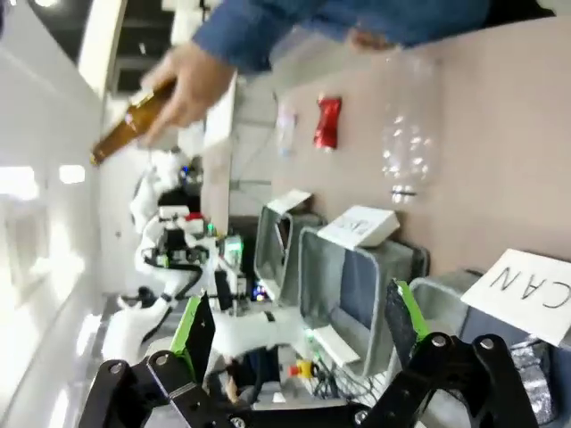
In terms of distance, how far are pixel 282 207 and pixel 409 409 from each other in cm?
79.5

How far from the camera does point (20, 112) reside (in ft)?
6.73

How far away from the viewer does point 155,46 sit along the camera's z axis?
493.4 centimetres

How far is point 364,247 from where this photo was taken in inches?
20.14

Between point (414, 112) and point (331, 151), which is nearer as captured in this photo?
point (414, 112)

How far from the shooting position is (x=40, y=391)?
2071mm

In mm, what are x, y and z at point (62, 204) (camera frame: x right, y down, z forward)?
(-2718, -192, 3294)

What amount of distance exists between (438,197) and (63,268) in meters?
4.06

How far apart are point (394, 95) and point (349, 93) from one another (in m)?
0.17

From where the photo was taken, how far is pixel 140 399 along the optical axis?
9.1 cm

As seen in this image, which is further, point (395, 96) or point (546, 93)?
point (395, 96)

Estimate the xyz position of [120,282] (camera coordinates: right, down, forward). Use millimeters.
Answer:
(-3045, 1140, 5403)

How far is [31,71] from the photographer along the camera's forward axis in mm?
2127

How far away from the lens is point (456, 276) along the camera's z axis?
0.37 meters

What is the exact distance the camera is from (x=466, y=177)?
0.41m

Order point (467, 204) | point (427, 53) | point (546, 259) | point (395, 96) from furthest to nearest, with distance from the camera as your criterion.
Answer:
point (395, 96)
point (427, 53)
point (467, 204)
point (546, 259)

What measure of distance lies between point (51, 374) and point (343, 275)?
336.3cm

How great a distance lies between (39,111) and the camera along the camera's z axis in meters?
2.48

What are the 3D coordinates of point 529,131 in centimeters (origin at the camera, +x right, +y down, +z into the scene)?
(29.7, -10.8, 30.7)

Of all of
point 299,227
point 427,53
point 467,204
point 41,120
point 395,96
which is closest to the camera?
point 467,204

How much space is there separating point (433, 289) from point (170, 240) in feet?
2.18

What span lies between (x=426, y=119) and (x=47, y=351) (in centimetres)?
360.3

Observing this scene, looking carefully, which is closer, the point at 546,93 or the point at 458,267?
the point at 546,93
